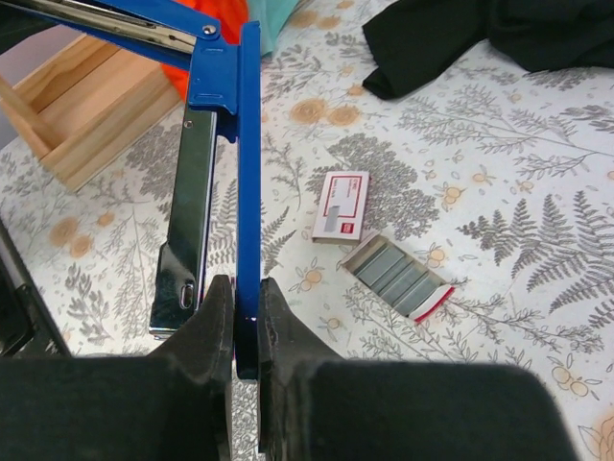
width across the box located at <341, 208> (inches):
1.5
